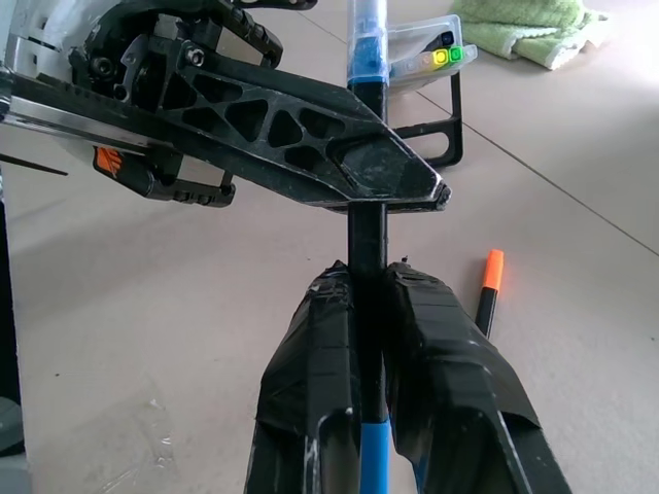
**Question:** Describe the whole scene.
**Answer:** Two black gripper fingers reach in from the bottom around an upright black marker with blue ends, with a black mechanical arm crossing it from the left. Another pen lies on the pale surface to the right. At the top are a clear container holding items with yellow and green ends, and a folded green cloth.

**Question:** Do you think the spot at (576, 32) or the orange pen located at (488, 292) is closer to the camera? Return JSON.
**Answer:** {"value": "orange pen located at (488, 292)"}

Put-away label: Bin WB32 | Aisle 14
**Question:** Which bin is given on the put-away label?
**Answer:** Bin WB32

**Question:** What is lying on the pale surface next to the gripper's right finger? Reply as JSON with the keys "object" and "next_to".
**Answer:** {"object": "black pen with an orange end", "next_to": "right gripper finger"}

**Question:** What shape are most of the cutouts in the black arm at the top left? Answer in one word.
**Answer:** Triangular

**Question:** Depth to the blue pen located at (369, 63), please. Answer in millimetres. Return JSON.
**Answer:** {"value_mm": 93}

